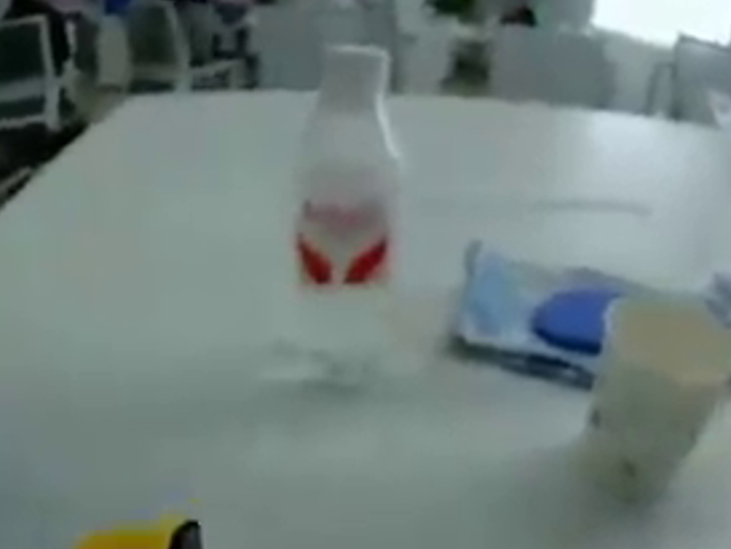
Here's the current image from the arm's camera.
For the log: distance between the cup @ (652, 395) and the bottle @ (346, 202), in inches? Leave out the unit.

6.3

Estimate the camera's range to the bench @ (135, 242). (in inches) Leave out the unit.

18.4

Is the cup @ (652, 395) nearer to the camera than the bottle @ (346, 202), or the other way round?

cup

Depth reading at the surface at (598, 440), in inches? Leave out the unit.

9.5

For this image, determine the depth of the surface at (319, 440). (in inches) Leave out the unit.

11.0

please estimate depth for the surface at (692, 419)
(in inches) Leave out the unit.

8.2

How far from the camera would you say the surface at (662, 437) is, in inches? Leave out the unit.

8.5

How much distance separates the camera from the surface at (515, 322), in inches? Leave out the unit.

14.3

